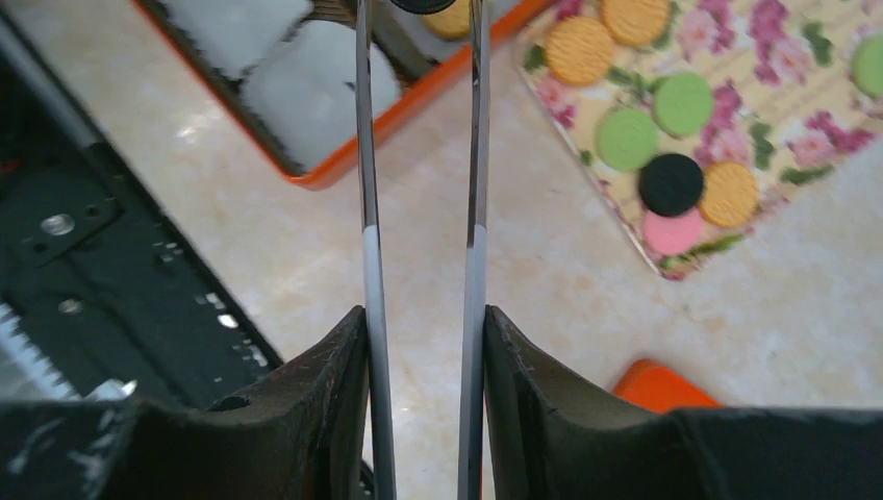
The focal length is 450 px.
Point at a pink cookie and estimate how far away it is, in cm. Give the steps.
Position in the image: (670, 231)
Endpoints: (644, 234), (700, 230)
Apparent size = √((700 − 644)² + (234 − 230)²) = 56 px
Actual size ≈ 4.3 cm
Depth = focal length × actual size ÷ apparent size = 450 × 4.3 ÷ 56 = 34.6 cm
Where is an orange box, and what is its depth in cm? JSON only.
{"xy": [433, 83], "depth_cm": 26.5}
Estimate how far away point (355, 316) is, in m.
0.13
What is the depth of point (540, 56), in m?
0.32
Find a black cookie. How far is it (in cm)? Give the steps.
Position in the image: (673, 181)
Endpoints: (638, 184), (703, 184)
Apparent size = 703 − 638 = 65 px
Actual size ≈ 4.6 cm
Depth = focal length × actual size ÷ apparent size = 450 × 4.6 ÷ 65 = 31.8 cm
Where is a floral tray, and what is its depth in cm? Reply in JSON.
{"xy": [767, 47], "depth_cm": 33.2}
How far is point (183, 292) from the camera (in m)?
0.31
